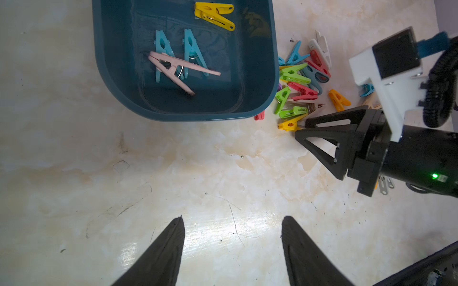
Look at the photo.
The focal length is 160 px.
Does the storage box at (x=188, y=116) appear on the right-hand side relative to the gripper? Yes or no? no
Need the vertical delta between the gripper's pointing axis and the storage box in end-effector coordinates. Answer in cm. 4.2 centimetres up
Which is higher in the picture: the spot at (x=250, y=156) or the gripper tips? the spot at (x=250, y=156)
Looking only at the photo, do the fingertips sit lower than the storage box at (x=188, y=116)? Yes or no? yes
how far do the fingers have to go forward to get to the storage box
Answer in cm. 6.7 centimetres
